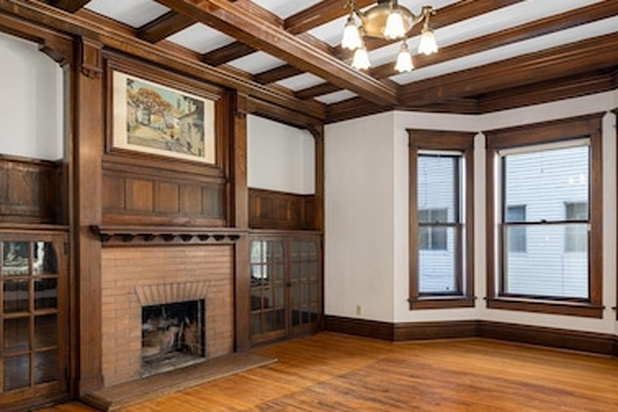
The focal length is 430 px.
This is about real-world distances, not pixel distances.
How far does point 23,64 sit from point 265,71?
83.9 inches

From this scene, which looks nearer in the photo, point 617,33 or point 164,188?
point 617,33

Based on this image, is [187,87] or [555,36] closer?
[555,36]

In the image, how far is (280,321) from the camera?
5.53 metres

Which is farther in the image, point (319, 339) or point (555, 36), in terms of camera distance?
point (319, 339)

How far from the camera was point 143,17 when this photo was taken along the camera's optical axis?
4.13m

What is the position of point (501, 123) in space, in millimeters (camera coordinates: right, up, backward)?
(2408, 1022, -5218)

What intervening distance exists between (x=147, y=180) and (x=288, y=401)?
253 centimetres

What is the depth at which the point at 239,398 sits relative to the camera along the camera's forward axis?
11.9 feet

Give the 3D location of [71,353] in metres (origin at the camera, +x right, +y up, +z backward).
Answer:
(-1.90, -1.23, -3.81)

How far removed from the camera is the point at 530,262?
4960 mm

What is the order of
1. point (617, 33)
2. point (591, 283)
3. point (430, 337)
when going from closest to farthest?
point (617, 33), point (591, 283), point (430, 337)

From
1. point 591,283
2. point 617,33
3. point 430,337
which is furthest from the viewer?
point 430,337

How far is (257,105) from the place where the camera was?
545 centimetres

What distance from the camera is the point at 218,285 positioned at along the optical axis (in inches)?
192

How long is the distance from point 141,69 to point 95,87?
0.52 meters

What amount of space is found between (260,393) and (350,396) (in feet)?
2.57

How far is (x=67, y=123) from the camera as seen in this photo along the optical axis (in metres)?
4.06

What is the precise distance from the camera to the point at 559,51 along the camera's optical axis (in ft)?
13.3

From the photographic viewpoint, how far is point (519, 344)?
4842mm

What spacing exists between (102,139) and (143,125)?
432mm

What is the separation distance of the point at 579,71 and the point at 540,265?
220 cm

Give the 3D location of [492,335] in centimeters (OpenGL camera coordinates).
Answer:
(234, -165, -509)
